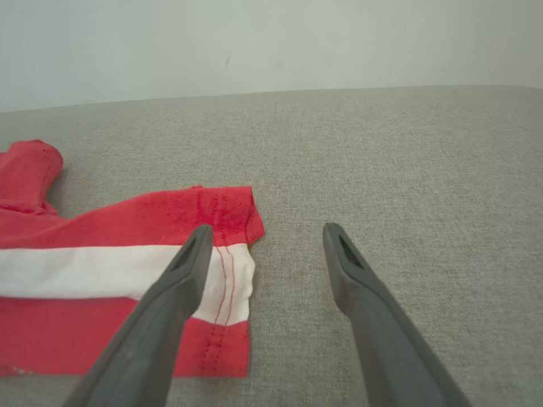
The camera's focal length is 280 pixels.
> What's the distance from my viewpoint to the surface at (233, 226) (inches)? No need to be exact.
about 6 inches
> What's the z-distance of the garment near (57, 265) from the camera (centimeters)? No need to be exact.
about 13 centimeters
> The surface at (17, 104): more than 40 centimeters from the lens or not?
yes
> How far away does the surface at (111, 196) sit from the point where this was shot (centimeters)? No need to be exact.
about 21 centimeters
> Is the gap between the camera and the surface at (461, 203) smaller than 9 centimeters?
no
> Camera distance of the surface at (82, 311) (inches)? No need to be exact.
about 5 inches
